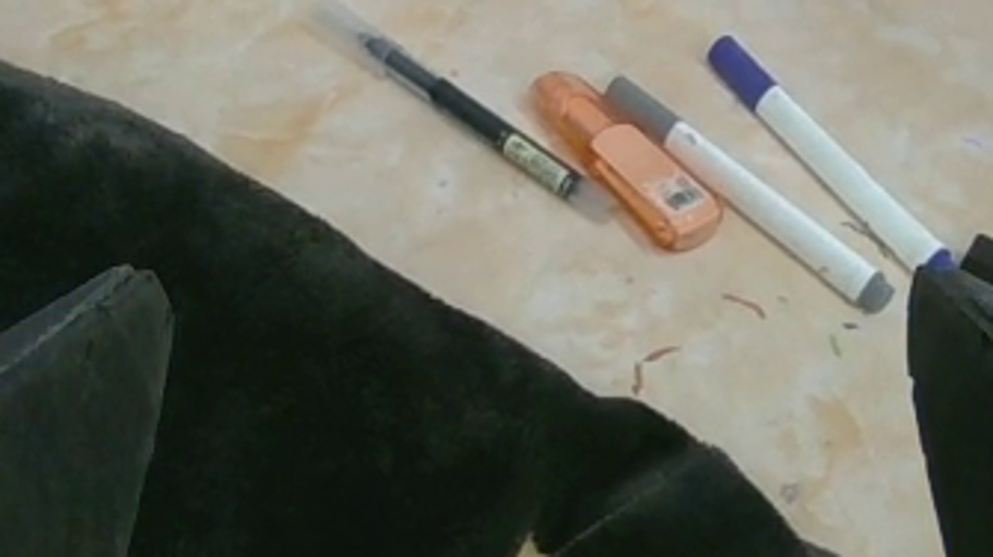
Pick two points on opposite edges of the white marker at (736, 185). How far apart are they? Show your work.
Physical size ~ 12.2 cm
Opposite edges: (608, 84), (888, 304)
Size in pixels = sqrt((888 - 608)**2 + (304 - 84)**2) = 356 px
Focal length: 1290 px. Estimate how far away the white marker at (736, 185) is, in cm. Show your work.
Distance from the camera = focal length * physical size / size in pixels = 1290 * 12.2 / 356 = 44.2 cm
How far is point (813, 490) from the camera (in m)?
0.36
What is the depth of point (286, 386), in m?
0.22
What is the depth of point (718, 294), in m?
0.40
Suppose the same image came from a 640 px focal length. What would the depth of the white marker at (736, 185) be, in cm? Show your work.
Distance from the camera = focal length * physical size / size in pixels = 640 * 12.2 / 356 = 21.9 cm
